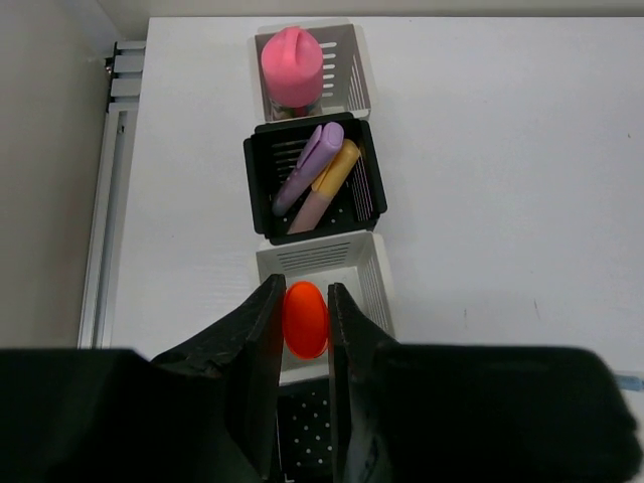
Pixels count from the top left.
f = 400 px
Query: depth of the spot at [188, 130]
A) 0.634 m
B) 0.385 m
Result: B
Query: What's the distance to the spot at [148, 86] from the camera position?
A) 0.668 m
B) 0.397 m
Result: B
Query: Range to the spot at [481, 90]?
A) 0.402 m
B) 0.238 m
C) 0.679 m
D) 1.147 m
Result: A
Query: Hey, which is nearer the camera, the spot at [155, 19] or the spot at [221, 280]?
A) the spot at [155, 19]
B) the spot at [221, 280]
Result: B
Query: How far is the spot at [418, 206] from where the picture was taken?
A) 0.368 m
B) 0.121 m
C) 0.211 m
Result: A
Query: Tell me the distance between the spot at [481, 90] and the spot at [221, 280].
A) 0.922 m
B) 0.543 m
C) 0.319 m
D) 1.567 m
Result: C
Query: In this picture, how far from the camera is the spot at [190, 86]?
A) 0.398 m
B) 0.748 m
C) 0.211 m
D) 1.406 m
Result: A
